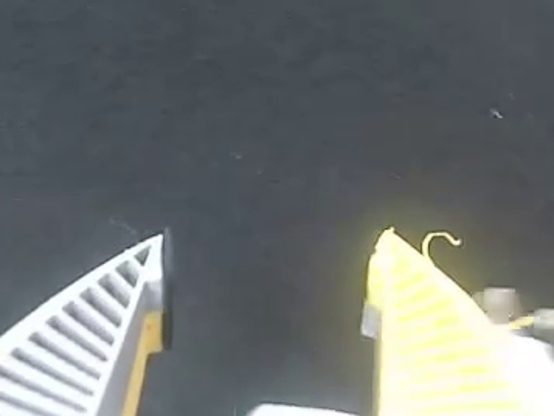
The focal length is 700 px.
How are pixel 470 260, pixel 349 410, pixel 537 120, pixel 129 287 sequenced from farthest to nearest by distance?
pixel 537 120, pixel 470 260, pixel 349 410, pixel 129 287

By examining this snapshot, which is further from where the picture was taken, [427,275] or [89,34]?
[89,34]

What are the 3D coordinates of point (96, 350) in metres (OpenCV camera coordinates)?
(-0.023, 0.018, 0.092)

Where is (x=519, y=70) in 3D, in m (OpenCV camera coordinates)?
(0.092, -0.052, 0.270)

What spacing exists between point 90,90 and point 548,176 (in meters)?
0.161

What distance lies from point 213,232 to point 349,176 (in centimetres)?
5.1

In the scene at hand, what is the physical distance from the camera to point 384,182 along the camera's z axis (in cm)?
23.7

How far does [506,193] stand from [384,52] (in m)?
0.066

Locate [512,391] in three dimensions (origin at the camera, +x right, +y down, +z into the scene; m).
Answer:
(0.027, 0.021, 0.086)

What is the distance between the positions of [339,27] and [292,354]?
120 mm

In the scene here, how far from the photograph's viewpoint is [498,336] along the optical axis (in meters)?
0.095

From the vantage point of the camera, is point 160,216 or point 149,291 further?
point 160,216

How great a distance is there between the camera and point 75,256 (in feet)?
0.666

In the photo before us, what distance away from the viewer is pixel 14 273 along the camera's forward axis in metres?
0.197

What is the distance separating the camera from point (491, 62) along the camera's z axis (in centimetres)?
26.8

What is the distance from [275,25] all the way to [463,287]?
0.109 metres

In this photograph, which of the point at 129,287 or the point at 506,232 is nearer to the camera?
the point at 129,287

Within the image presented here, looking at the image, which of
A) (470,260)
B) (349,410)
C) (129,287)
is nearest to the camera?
(129,287)

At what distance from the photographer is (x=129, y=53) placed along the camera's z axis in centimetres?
23.1

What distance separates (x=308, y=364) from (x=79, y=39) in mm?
126

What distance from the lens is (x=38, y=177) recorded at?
20.8 cm

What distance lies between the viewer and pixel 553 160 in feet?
0.844

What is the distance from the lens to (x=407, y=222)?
9.20 inches
